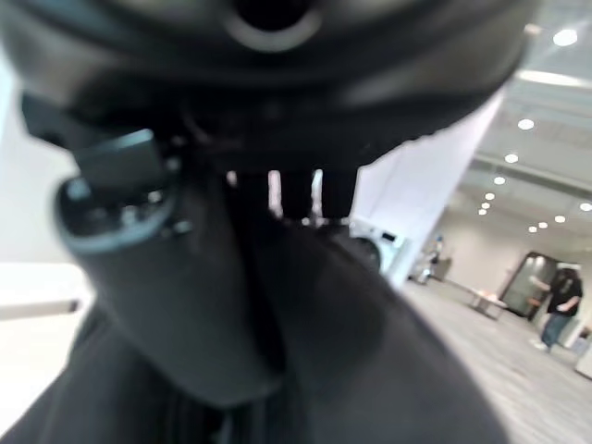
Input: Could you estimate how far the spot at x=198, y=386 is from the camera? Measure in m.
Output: 0.08 m or so.
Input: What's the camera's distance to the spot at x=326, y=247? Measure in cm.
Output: 9 cm.
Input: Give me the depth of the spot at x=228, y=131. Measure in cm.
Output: I'd say 6 cm.
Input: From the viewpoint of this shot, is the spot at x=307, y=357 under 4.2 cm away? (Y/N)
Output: N
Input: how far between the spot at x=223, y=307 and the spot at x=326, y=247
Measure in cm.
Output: Looks like 4 cm.
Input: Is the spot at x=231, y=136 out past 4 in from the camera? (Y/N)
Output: N
